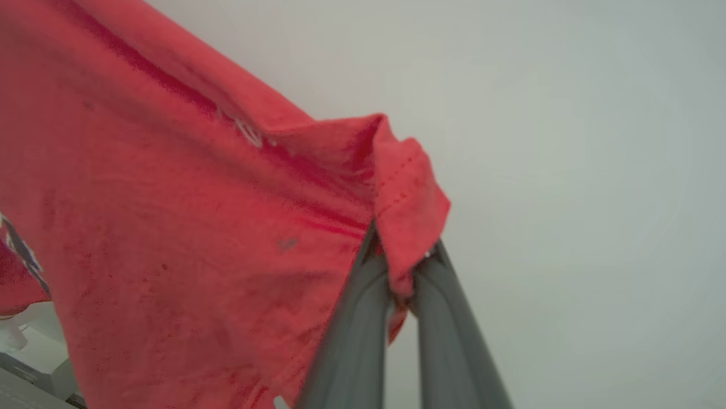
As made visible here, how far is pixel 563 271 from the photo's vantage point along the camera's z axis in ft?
0.96

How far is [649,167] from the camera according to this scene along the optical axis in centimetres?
24.5

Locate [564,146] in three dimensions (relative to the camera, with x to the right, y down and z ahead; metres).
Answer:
(0.152, -0.044, 0.255)

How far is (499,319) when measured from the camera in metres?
0.33

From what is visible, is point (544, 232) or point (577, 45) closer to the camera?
point (577, 45)

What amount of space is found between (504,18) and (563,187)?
13.4 cm

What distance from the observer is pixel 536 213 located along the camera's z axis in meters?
0.28

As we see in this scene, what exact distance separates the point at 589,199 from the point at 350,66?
0.21 metres

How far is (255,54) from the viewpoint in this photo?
11.34 inches

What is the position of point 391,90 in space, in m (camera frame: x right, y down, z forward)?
(0.021, -0.088, 0.272)

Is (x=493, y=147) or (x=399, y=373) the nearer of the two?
(x=493, y=147)

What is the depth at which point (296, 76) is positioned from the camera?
28.7 cm

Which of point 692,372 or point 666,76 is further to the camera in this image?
point 692,372

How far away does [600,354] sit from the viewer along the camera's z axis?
315mm

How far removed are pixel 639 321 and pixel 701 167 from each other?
0.469 feet

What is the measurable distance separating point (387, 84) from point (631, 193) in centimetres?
20.6

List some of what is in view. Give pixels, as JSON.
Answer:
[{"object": "garment", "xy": [152, 208]}]

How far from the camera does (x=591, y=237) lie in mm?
276
